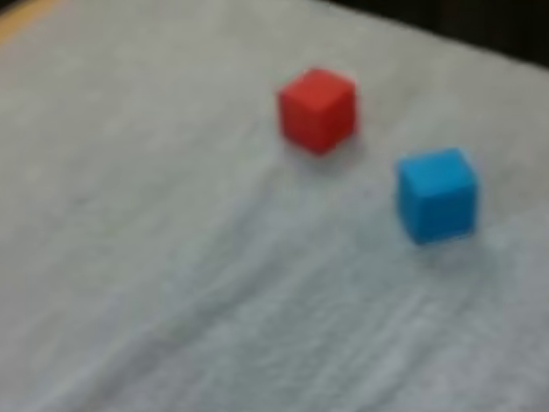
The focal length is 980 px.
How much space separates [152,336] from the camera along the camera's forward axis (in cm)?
54.6

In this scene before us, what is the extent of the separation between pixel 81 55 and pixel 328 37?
0.601ft

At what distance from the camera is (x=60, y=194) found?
0.644m

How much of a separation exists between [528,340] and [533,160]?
0.501ft

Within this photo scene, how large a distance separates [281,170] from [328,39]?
0.501ft

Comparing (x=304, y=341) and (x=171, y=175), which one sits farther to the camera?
(x=171, y=175)

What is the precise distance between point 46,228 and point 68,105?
0.414 ft

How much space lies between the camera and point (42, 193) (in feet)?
2.124

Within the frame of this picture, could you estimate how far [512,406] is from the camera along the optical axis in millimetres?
484

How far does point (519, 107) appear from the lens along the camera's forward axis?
667mm

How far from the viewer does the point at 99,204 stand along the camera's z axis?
63.4 centimetres

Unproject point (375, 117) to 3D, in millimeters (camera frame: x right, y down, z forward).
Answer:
(69, -61, 676)

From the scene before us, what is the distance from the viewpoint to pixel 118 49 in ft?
2.515

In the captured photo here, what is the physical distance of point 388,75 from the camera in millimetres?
711

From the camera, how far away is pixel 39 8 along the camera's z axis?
32.20 inches

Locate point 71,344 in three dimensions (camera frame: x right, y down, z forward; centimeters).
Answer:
(-11.0, 7.6, 54.8)

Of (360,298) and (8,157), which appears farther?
(8,157)

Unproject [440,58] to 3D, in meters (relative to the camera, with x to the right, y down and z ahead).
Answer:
(0.120, -0.107, 0.719)

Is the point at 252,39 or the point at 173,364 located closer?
the point at 173,364

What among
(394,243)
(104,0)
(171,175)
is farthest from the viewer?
(104,0)

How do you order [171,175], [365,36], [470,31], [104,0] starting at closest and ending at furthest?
[171,175], [365,36], [104,0], [470,31]

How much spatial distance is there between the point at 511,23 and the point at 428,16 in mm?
156

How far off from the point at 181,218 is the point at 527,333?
22.5 centimetres
